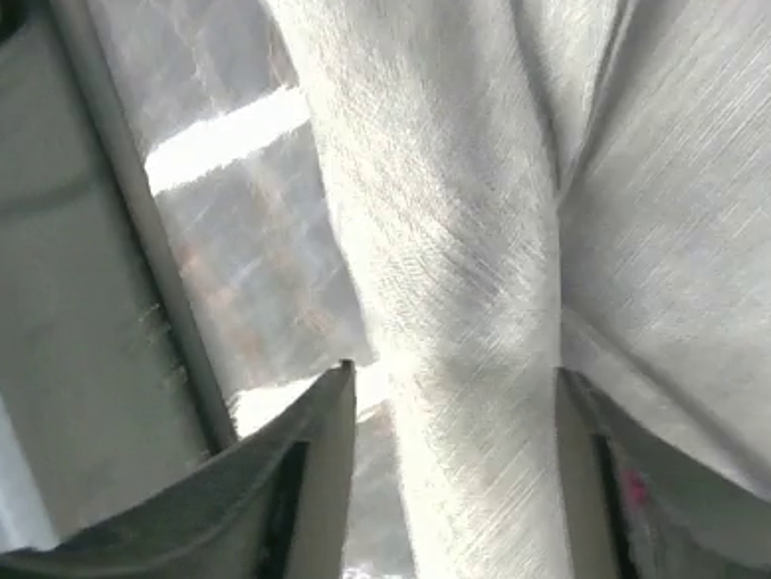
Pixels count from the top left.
If I wanted my jaws lined up with the beige-grey cloth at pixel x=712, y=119, how far would I slide sideways? A rough figure will do. -> 58 mm to the right
What distance separates the beige-grey cloth from the camera? A rough figure will do. -> 173 mm
